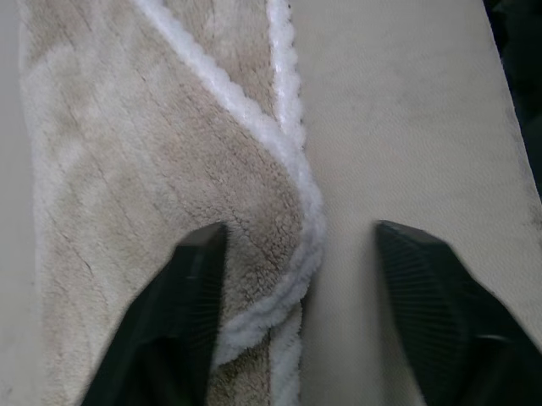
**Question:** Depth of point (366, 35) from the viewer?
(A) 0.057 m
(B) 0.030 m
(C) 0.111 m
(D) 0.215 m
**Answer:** (C) 0.111 m

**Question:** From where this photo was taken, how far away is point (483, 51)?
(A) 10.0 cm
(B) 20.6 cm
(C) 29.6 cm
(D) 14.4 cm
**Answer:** (A) 10.0 cm

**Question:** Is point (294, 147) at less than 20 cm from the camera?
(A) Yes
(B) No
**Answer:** (A) Yes

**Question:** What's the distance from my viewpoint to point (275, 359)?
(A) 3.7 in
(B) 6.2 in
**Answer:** (A) 3.7 in

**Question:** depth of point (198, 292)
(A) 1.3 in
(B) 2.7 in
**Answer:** (B) 2.7 in

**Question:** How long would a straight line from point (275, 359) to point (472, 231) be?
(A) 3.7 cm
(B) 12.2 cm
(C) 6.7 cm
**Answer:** (C) 6.7 cm

